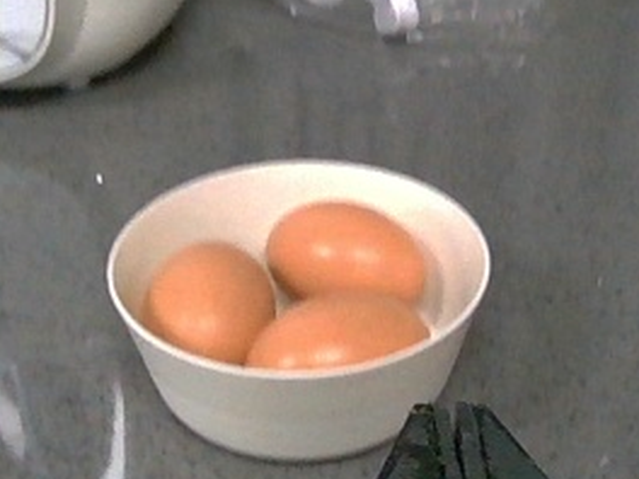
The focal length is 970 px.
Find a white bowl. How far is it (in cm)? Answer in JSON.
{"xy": [274, 414], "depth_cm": 26.8}
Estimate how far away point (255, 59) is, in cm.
56.8
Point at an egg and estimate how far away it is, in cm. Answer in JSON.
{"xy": [209, 301], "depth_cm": 29.5}
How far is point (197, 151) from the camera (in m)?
0.467
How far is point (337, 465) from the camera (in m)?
0.291
